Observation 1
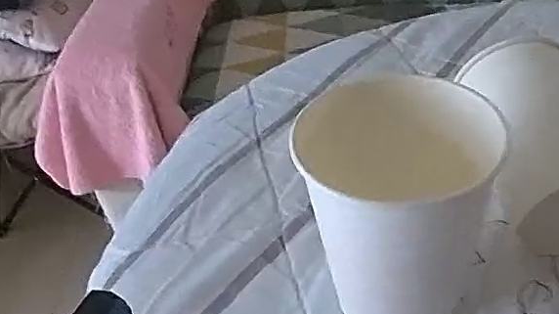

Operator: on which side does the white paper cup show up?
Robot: right
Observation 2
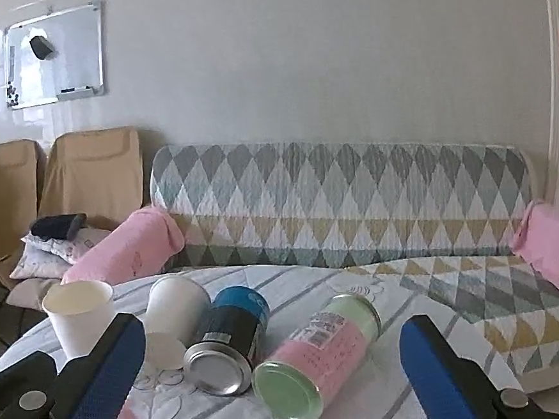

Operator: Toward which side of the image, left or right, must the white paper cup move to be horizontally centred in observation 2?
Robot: right
